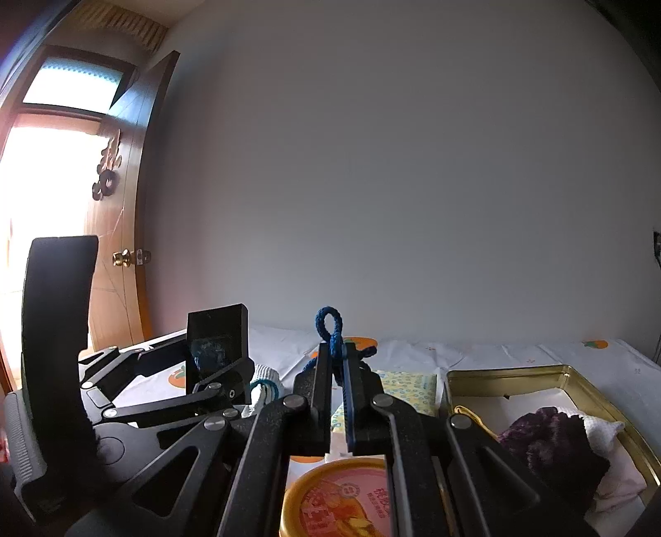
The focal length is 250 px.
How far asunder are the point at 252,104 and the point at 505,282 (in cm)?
83.7

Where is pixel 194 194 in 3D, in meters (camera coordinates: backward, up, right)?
(-0.720, 0.299, -0.463)

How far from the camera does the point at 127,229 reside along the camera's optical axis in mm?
692

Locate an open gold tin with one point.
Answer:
(578, 371)

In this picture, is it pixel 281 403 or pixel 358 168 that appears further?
pixel 358 168

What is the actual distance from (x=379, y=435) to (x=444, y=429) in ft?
0.065

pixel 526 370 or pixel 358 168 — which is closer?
pixel 526 370

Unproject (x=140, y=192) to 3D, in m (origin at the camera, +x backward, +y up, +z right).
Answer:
(-0.678, 0.333, -0.695)

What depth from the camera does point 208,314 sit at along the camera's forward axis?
7.51 inches

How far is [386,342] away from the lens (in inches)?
21.17

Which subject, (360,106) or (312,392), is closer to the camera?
(312,392)

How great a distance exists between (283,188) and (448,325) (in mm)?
511

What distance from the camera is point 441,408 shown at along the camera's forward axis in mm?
231

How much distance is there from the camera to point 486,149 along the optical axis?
1.382 ft

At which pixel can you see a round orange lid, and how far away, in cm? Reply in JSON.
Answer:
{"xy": [342, 496], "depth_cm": 11.6}

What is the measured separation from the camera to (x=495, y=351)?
434 mm

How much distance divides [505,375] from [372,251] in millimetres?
371

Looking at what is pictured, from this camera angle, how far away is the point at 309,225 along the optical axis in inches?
23.29

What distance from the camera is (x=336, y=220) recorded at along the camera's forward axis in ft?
1.858

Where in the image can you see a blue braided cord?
(330, 330)
